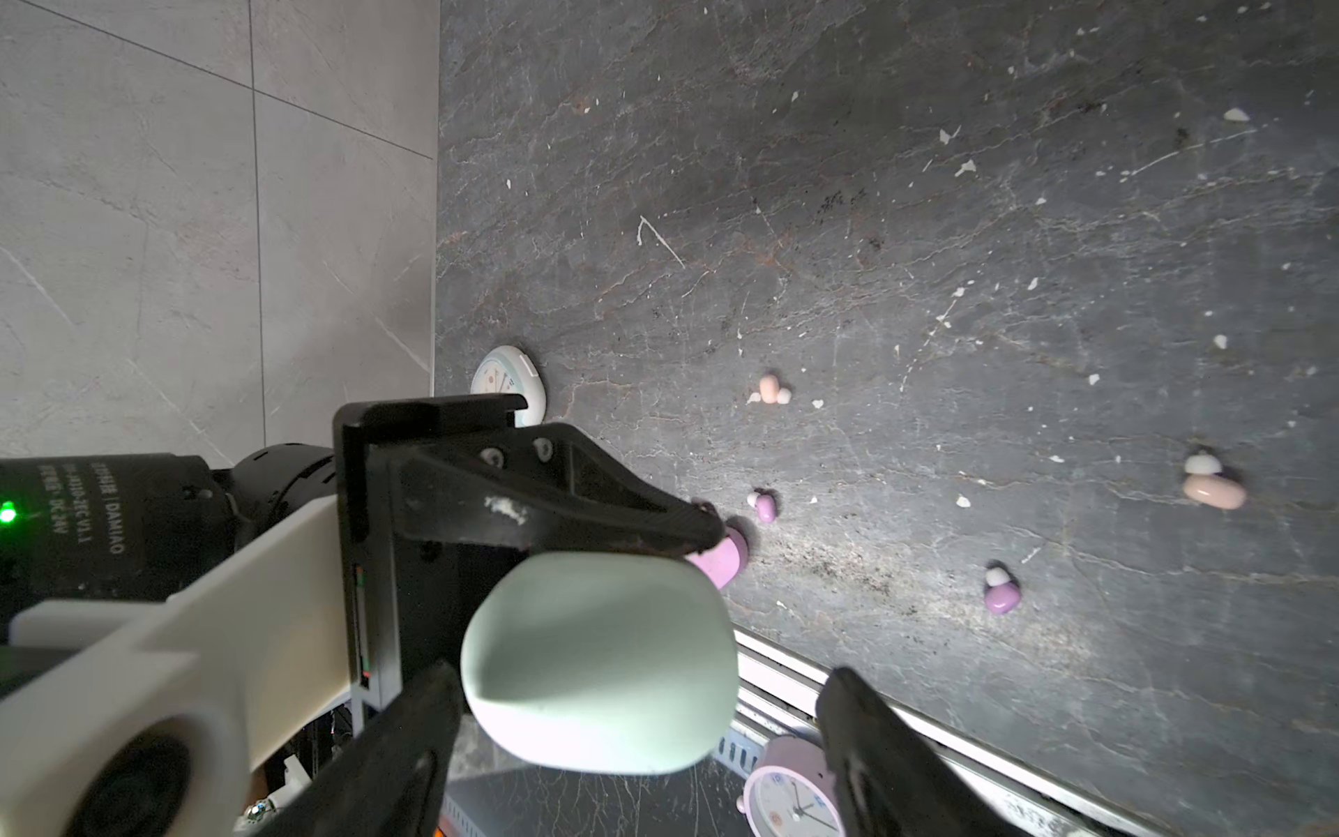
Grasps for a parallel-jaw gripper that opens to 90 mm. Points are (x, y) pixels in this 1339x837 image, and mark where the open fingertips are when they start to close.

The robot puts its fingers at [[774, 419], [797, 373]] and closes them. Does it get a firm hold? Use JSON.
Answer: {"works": true}

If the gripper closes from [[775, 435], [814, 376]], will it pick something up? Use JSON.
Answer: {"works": false, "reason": "slips"}

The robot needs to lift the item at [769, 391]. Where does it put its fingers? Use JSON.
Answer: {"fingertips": [[762, 410], [791, 370]]}

